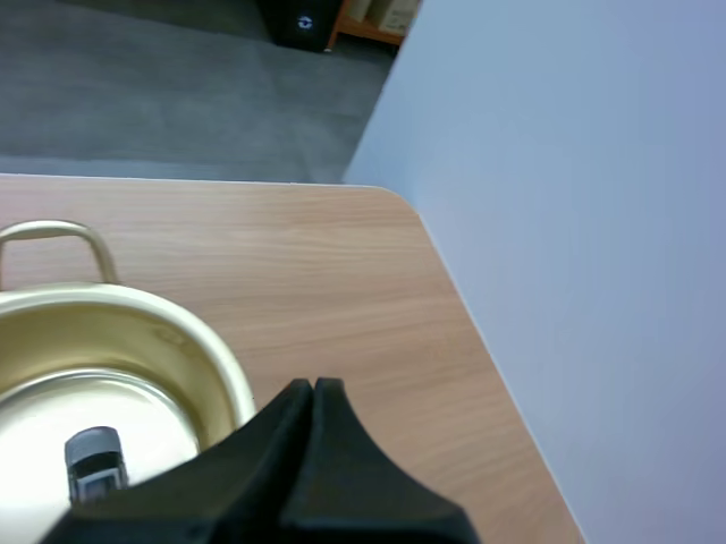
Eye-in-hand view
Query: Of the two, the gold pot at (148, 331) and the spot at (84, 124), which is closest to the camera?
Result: the gold pot at (148, 331)
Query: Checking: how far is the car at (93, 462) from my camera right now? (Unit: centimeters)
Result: roughly 20.8 cm
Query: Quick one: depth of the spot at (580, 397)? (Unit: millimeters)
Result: roughly 329 mm
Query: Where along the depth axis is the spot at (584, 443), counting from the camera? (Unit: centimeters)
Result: roughly 32.9 cm
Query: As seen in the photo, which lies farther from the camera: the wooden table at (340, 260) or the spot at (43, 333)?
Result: the wooden table at (340, 260)
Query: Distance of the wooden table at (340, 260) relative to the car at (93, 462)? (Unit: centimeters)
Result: roughly 24.8 cm
